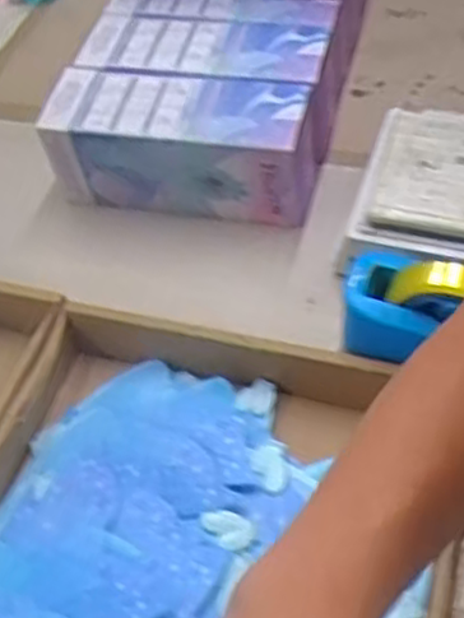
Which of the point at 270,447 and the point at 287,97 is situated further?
the point at 287,97

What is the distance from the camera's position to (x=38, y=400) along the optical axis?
69.8cm

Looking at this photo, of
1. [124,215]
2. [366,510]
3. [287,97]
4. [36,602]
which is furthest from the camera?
[124,215]

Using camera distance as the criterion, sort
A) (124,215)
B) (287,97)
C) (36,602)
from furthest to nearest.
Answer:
(124,215) > (287,97) > (36,602)

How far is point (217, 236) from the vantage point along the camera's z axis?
828 millimetres

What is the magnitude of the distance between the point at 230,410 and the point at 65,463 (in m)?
0.14

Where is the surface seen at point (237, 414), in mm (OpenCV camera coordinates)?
(5, 83, 676)

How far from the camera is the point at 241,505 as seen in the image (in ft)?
2.04

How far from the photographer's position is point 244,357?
68.6 centimetres

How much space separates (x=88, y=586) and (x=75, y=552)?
0.101 feet

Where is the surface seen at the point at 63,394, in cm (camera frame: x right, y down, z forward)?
(-14.7, 7.4, 74.6)

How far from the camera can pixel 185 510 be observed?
24.67 inches

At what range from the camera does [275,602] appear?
334 mm

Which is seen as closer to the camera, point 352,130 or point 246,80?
point 246,80

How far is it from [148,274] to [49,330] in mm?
127

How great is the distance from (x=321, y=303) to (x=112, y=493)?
0.25 metres

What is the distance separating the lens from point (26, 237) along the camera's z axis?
85.1 centimetres

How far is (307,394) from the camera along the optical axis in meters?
0.69

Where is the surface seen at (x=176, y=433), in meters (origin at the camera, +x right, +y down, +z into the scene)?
(-0.043, 0.096, 0.666)

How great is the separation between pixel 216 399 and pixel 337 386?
0.321 feet

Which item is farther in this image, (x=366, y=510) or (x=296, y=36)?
(x=296, y=36)

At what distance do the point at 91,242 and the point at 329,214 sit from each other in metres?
0.24

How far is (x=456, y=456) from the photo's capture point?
35.4 centimetres
